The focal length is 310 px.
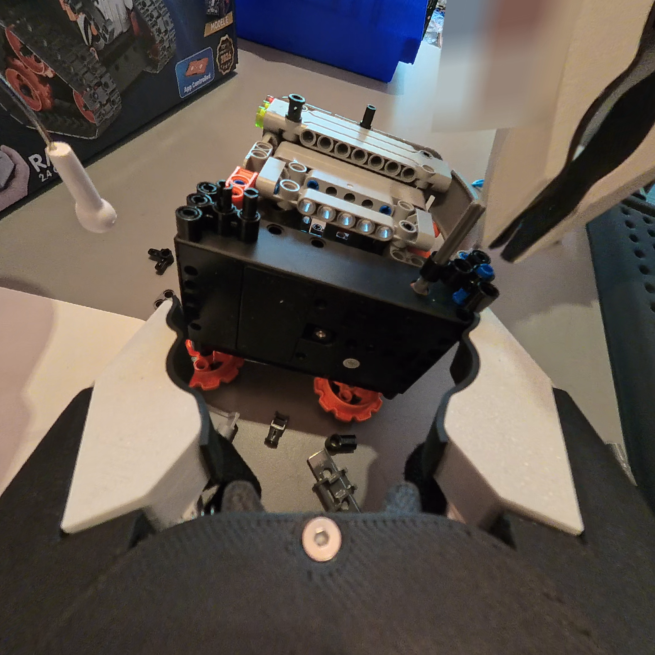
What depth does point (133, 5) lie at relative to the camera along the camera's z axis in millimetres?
205

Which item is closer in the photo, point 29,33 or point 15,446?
point 15,446

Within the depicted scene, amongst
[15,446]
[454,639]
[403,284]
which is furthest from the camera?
[15,446]

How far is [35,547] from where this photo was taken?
52 mm

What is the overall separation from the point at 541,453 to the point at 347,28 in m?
0.465

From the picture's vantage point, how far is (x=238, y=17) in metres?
0.355

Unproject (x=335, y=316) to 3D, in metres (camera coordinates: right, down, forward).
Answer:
(0.003, -0.004, 0.114)

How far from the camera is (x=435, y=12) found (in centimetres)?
161.1

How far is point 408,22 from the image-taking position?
1.101 feet

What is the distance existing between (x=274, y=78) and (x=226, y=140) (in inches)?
5.33

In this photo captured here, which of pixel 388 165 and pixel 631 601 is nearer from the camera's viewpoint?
pixel 631 601

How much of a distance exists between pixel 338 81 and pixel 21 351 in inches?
16.28

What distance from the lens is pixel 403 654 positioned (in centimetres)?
3.9

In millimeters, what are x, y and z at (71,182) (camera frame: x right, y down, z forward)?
(-68, -39, 81)

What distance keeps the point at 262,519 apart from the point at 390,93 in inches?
18.52

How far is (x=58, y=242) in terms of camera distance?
7.61 inches

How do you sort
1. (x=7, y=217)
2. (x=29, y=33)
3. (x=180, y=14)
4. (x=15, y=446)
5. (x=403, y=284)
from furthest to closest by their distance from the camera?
(x=180, y=14) → (x=7, y=217) → (x=29, y=33) → (x=15, y=446) → (x=403, y=284)

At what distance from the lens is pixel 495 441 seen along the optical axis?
0.227 feet

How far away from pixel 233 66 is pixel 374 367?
0.364 metres

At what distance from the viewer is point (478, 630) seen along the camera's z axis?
41mm

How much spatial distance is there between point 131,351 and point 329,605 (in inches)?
3.32

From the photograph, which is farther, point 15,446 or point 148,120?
point 148,120

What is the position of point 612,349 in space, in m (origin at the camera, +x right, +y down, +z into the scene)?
(0.220, 0.016, 0.242)
